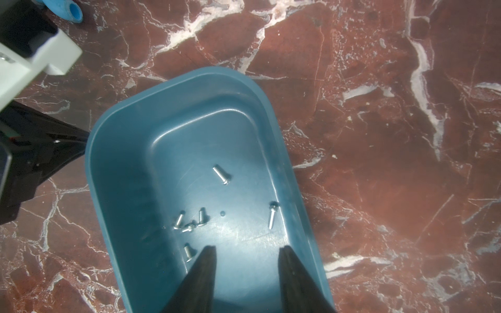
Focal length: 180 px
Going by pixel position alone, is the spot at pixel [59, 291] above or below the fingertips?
below
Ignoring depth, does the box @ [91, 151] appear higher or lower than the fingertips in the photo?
higher
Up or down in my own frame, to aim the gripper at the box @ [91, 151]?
up
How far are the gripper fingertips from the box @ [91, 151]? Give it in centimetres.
15.2 centimeters
